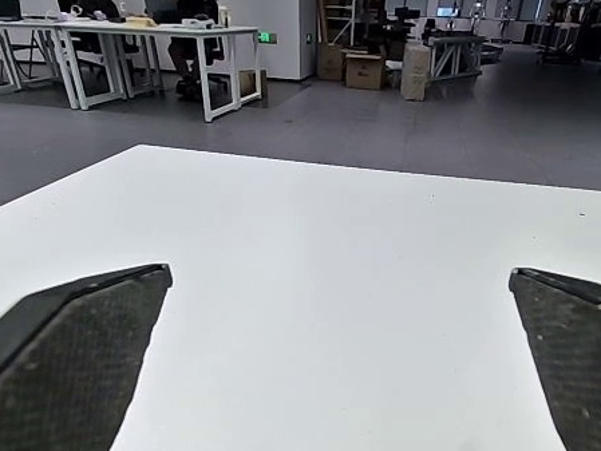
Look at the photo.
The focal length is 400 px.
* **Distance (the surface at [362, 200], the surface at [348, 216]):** 1.6 inches
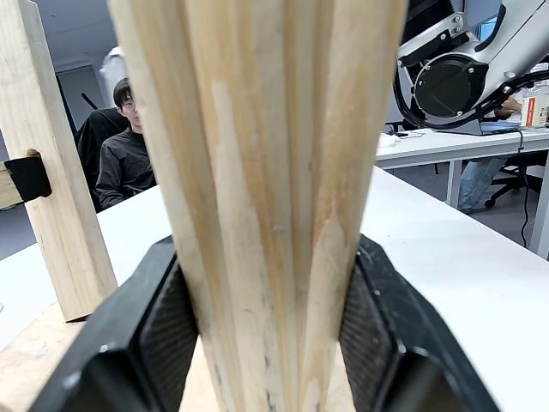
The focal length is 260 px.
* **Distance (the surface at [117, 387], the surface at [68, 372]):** 0.6 inches
